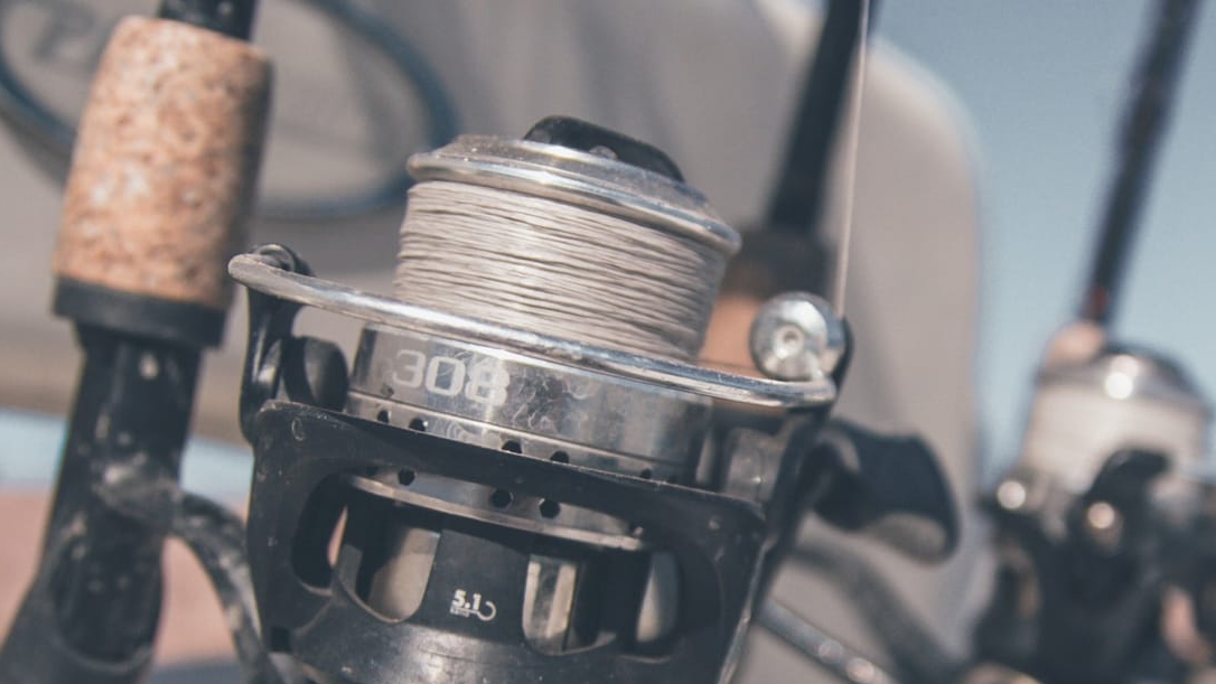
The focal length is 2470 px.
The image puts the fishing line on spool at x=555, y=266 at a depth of thirteen inches.
